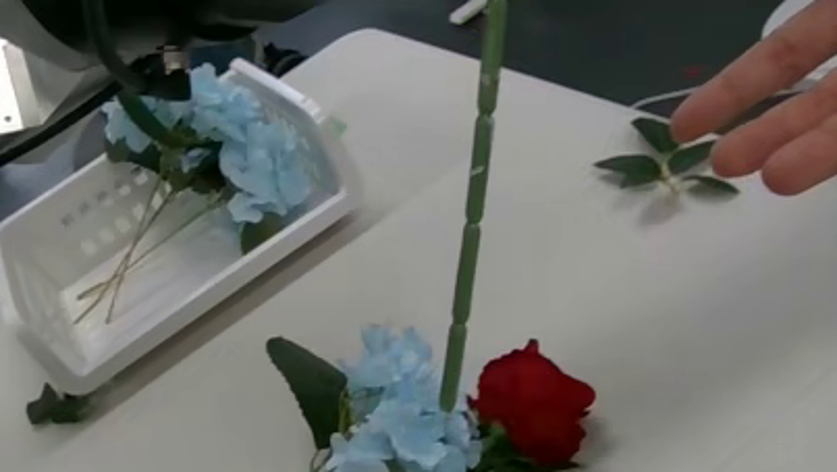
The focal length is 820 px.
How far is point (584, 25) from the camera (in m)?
2.43
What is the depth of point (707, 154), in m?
0.69
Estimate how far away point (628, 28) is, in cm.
231.9
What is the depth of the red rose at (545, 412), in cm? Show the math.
Physical span: about 7.9 cm
Endpoints: (487, 363), (581, 443)
Apparent span = sqrt((581 - 487)^2 + (443 - 363)^2) = 123 px
Depth = focal length * physical span / apparent span = 820 * 7.9 / 123 = 52.7 cm
